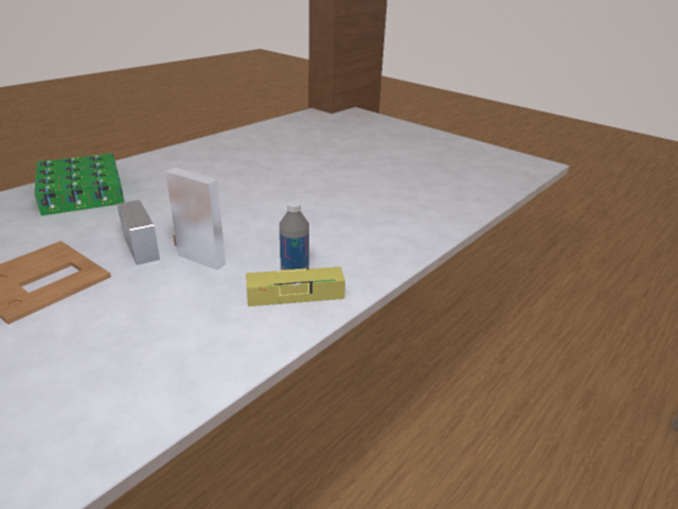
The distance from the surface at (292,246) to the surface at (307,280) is 3.8 in.
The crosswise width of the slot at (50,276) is 1.9 in.
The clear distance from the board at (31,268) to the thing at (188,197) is 5.9 in.
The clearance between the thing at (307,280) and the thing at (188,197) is 4.3 in.
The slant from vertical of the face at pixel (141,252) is 0°.
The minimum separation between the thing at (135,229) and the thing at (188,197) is 1.6 in.
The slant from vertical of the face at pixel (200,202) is 0°.
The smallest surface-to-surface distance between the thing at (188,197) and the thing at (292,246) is 4.9 in.
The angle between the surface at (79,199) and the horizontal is 90°.
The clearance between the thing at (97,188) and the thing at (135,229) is 7.4 in.
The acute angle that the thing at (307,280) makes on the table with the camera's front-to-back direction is 79°.
